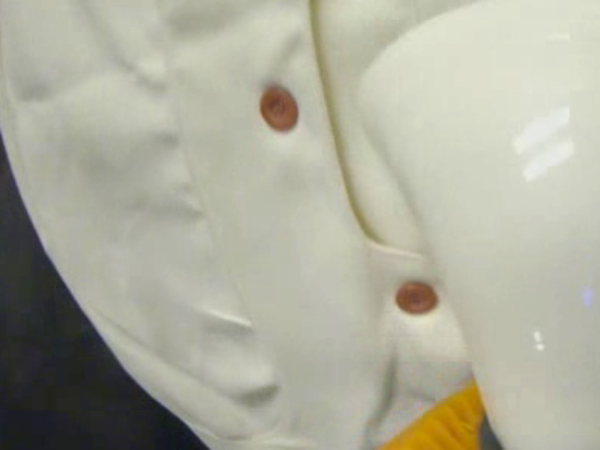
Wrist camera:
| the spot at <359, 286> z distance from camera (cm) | 18 |
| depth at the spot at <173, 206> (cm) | 21 |
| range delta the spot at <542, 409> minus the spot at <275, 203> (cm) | -8 |
